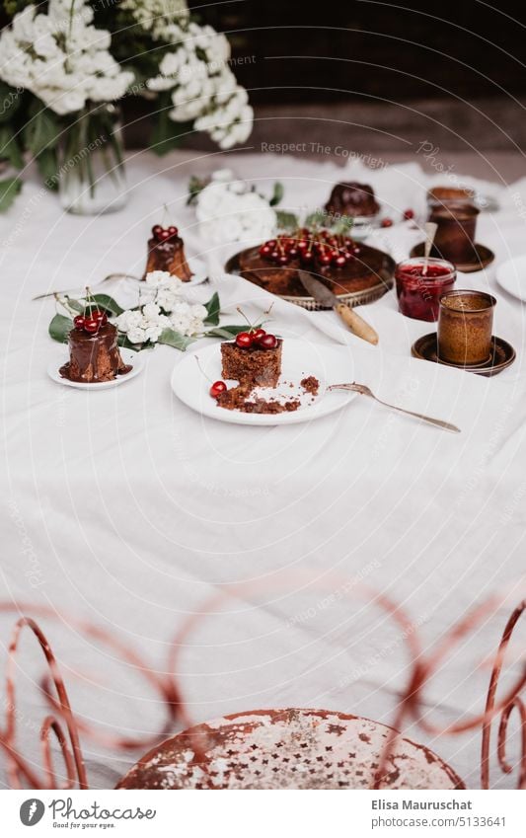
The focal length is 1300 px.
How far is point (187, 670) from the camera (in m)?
1.491
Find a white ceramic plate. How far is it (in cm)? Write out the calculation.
Location: (291, 373)
Edges: (173, 385), (352, 379)
Apparent size = sqrt((352 - 173)^2 + (385 - 379)^2) = 179 px
Real size ≈ 21.0 cm
Distance = focal length * real size / apparent size = 1300 * 21.0 / 179 = 152.5 cm
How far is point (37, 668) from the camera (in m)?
1.507
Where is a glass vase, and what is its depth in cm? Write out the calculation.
Location: (93, 163)
Edges: (89, 214), (97, 107)
Apparent size = sqrt((97 - 89)^2 + (214 - 107)^2) = 107 px
Real size ≈ 18.0 cm
Distance = focal length * real size / apparent size = 1300 * 18.0 / 107 = 218.7 cm
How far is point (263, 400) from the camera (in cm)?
147.2
